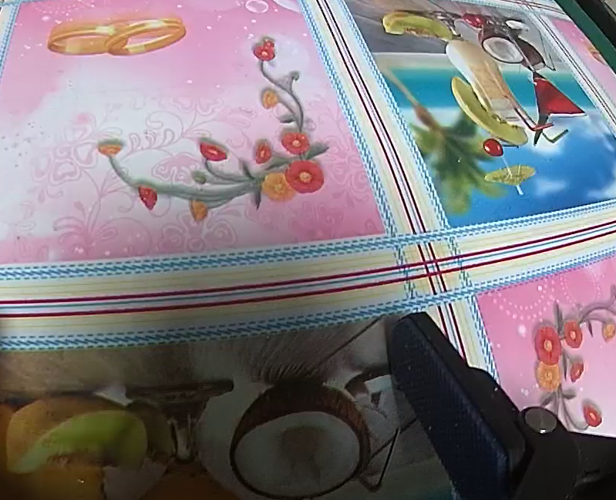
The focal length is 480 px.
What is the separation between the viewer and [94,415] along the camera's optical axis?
9.8 cm

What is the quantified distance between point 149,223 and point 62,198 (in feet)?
0.091

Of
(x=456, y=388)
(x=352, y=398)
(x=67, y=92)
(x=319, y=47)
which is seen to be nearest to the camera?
(x=456, y=388)

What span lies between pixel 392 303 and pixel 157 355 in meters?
0.063

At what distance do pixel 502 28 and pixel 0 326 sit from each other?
0.840 ft

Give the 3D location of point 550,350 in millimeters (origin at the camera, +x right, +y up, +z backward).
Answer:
(78, -33, -134)

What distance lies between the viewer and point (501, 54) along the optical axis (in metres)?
0.206

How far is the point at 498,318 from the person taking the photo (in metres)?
0.135

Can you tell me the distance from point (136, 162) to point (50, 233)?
3.4 cm

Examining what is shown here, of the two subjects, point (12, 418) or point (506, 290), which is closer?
point (12, 418)

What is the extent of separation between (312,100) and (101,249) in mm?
89

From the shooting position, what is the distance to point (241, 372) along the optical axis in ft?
0.369

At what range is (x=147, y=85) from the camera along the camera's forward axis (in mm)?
148

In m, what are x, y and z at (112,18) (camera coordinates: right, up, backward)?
(-0.075, 0.093, -0.162)

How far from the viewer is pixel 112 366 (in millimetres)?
105

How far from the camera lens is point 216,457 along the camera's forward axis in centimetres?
10.1

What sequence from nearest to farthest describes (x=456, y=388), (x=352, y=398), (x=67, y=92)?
1. (x=456, y=388)
2. (x=352, y=398)
3. (x=67, y=92)

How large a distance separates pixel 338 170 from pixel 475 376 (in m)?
0.080

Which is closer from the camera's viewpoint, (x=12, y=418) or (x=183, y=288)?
(x=12, y=418)

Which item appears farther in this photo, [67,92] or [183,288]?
[67,92]

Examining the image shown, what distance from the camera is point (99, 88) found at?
0.143 metres

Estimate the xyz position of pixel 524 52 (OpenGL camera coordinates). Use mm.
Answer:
(118, 94, -212)

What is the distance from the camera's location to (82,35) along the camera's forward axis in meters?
0.155
